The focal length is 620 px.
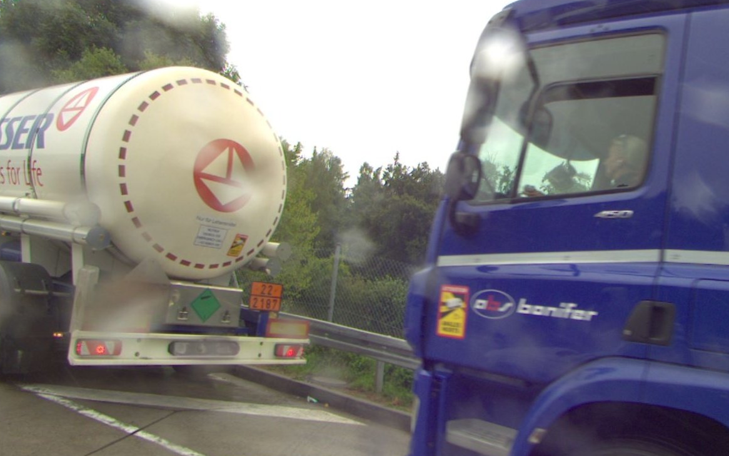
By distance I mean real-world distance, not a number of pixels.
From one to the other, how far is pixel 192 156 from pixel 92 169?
2.73 ft

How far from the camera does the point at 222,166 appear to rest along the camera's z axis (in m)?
6.28

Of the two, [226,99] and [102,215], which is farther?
[226,99]

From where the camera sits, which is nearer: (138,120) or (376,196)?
(138,120)

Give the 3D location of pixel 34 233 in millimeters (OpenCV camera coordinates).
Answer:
(-3211, 78, 6652)

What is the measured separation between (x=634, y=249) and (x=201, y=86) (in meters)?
4.91

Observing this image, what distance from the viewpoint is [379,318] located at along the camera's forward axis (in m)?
42.3

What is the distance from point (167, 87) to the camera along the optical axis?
6.15 meters

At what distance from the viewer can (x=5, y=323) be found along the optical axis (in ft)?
20.5

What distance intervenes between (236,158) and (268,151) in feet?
1.63

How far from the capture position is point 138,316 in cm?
563

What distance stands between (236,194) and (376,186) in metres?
68.8

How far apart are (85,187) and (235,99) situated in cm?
161

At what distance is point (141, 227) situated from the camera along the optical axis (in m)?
6.01

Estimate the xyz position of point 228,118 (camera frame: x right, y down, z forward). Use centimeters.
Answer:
(-130, -102, 643)

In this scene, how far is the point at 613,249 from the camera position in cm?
248

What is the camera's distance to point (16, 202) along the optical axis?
679 cm

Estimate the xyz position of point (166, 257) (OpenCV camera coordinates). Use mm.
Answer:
(-1851, 287, 6196)

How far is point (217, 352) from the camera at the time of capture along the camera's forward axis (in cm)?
625

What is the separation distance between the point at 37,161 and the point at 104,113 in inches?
50.1

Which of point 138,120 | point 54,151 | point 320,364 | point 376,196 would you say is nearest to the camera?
point 138,120

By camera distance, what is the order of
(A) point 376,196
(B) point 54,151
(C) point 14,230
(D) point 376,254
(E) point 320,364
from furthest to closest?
1. (A) point 376,196
2. (D) point 376,254
3. (E) point 320,364
4. (C) point 14,230
5. (B) point 54,151
